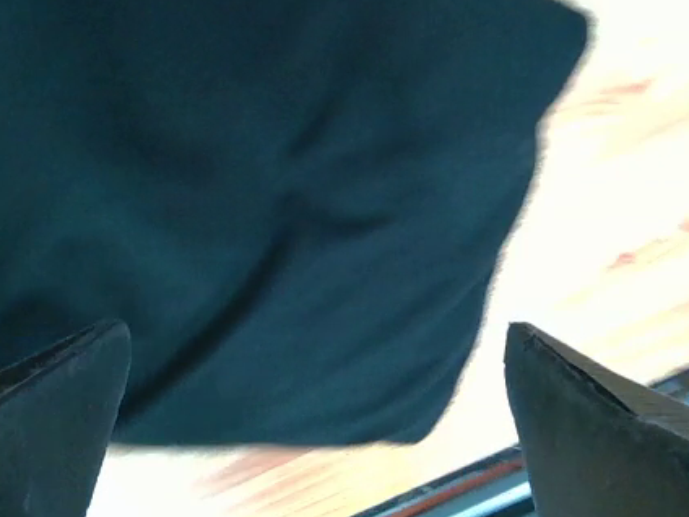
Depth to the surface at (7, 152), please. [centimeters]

19.7 cm

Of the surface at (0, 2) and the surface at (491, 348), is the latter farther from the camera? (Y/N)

Y

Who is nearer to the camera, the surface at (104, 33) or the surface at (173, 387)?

the surface at (104, 33)

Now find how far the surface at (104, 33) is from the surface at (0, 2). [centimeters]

2.8 cm

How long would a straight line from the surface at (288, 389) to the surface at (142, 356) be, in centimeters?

6.2 cm

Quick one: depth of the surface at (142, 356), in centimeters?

24.9 cm

